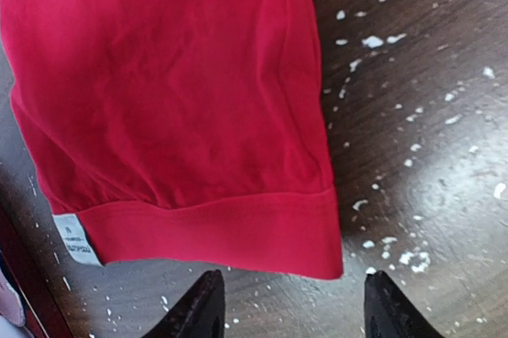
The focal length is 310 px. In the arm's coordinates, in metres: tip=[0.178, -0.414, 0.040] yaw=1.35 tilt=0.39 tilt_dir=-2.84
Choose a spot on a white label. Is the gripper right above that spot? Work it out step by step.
White label: at (72, 234)
Spot straight below the gripper: (302, 262)
Gap right in the picture ≈ -0.132 m
Gap up in the picture ≈ -0.011 m, after correcting for the viewing angle (in raw pixels, the point is above the landing spot)
Picture right, in the arm's axes = (cos(yaw), sin(yaw)) = (cos(1.35), sin(1.35)) = (0.219, 0.976)
Picture up, in the arm's axes = (-sin(yaw), cos(yaw)) = (-0.976, 0.219)
Move = gap right * picture right + gap up * picture up = -0.132 * (0.219, 0.976) + (-0.011) * (-0.976, 0.219) = (-0.018, -0.131) m
Target = tip + move = (0.178, -0.414) + (-0.018, -0.131) = (0.160, -0.545) m
Distance to move = sqrt((-0.018)^2 + (-0.131)^2) = 0.132 m
Lined up (within 0.02 m)? 0.132 >= 0.02, so no
